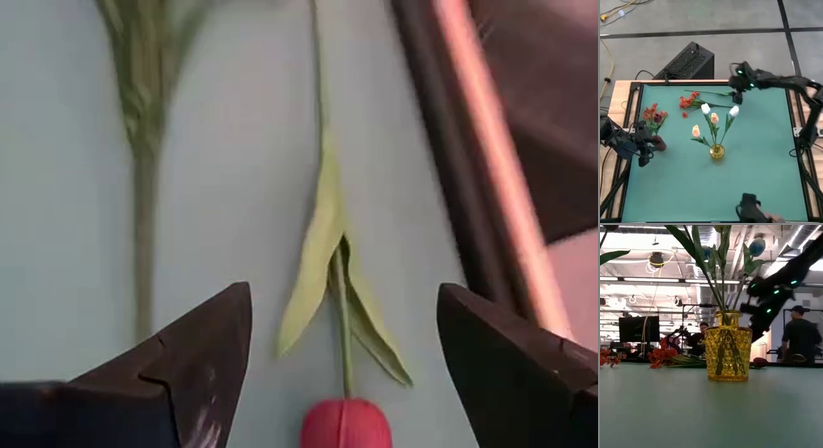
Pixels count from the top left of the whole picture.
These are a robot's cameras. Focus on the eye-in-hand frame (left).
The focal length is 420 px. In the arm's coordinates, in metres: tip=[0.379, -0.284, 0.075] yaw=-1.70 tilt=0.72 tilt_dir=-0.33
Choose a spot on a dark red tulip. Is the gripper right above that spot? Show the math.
Dark red tulip: at (343, 431)
Where the gripper would land: (301, 333)
Gap right in the image ≈ 0.013 m
Gap up in the image ≈ -0.037 m
Image right, in the arm's axes = (cos(yaw), sin(yaw)) = (cos(-1.70), sin(-1.70)) = (-0.129, -0.992)
Image up, in the arm's axes = (-sin(yaw), cos(yaw)) = (0.992, -0.129)
Move = gap right × image right + gap up × image up = 0.013 × (-0.129, -0.992) + (-0.037) × (0.992, -0.129) = (-0.038, -0.008) m
Goal = tip + move = (0.379, -0.284) + (-0.038, -0.008) = (0.341, -0.292) m
Distance to move = √((-0.038)² + (-0.008)²) = 0.039 m
Lined up (within 0.02 m)? 0.039 ≥ 0.02, so no
